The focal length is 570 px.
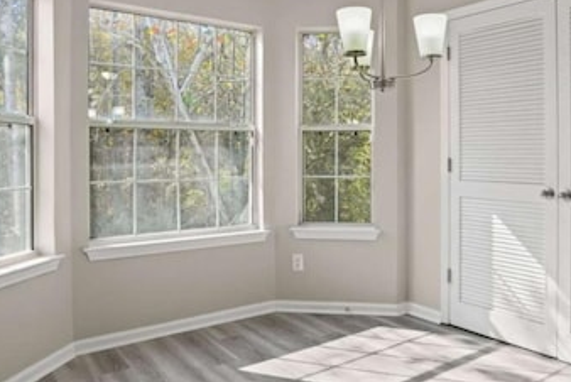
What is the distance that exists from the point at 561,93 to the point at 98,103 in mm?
2871

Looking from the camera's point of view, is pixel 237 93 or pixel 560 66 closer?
pixel 560 66

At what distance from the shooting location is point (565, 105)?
3.15m

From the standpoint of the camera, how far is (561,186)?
321 cm

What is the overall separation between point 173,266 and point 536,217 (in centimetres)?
241

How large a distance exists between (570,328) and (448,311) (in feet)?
3.13

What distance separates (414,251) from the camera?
428 cm

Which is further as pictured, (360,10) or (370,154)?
(370,154)

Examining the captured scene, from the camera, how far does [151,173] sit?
4.01 metres

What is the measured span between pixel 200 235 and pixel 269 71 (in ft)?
4.32

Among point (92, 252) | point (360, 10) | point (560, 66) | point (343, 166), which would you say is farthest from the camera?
point (343, 166)

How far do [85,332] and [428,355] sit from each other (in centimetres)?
213

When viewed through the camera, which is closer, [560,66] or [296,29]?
[560,66]

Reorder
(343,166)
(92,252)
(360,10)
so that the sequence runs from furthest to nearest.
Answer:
(343,166) > (92,252) > (360,10)

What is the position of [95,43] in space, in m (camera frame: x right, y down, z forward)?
(-1.21, -0.96, 3.76)

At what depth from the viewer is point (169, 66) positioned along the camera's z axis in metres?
4.02

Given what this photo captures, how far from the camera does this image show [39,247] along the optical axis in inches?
138

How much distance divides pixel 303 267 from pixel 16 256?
1.98 meters

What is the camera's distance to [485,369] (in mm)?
3229

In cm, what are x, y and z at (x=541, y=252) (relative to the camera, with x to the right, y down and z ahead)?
(155, 37, 336)

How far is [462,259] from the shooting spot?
3912mm

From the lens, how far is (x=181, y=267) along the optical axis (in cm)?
409

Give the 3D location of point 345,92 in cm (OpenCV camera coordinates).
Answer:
(47, -77, 435)
